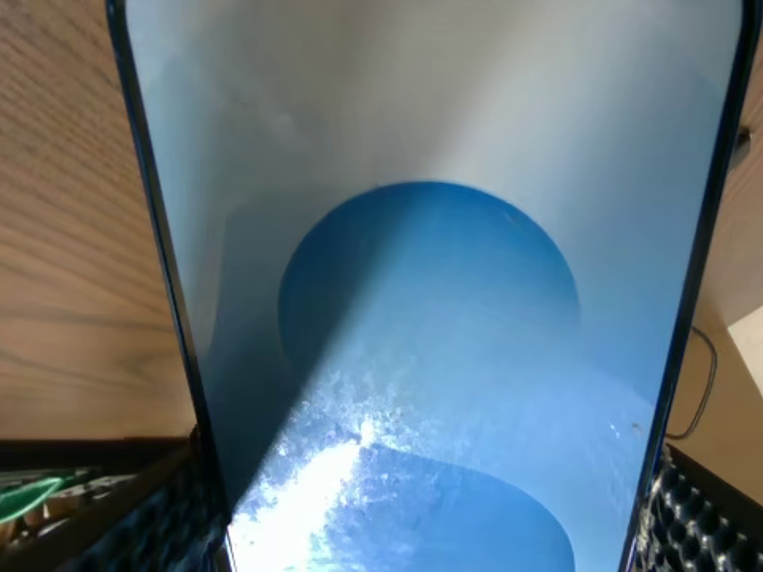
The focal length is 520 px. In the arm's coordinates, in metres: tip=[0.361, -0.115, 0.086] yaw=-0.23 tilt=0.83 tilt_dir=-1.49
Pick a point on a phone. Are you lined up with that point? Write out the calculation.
Phone: at (434, 166)
Spot straight below the gripper: (428, 469)
Offset right in the picture: about 0.012 m
Offset up in the picture: about 0.044 m
Picture right, in the arm's axes = (cos(yaw), sin(yaw)) = (cos(-0.23), sin(-0.23)) = (0.974, -0.228)
Picture up, in the arm's axes = (-sin(yaw), cos(yaw)) = (0.228, 0.974)
Move = offset right * picture right + offset up * picture up = 0.012 * (0.974, -0.228) + 0.044 * (0.228, 0.974) = (0.022, 0.040) m
Goal = tip + move = (0.361, -0.115) + (0.022, 0.040) = (0.383, -0.075) m
Distance to move = sqrt(0.022^2 + 0.040^2) = 0.046 m
Lined up (within 0.02 m)? 0.046 >= 0.02, so no
